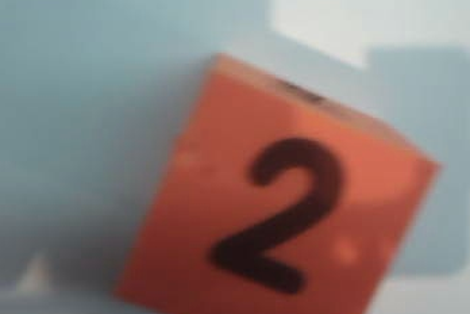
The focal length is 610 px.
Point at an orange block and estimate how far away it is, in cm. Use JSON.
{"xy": [288, 199], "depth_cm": 12.3}
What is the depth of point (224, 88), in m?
0.119
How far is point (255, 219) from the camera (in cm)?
12.4
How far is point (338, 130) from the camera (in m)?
0.121
